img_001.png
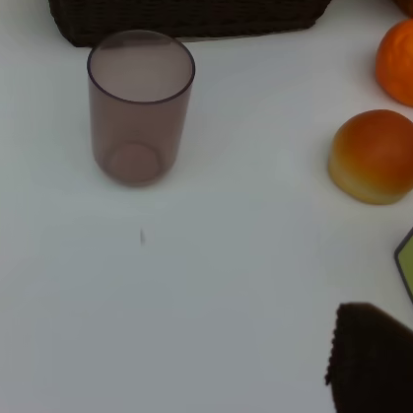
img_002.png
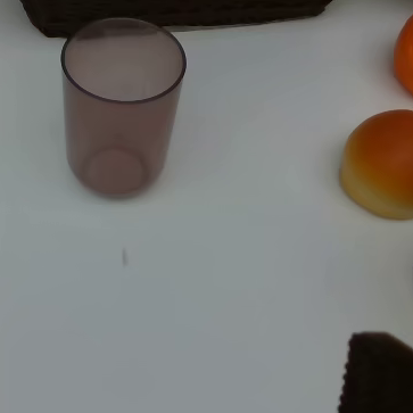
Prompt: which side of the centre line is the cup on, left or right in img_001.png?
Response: left

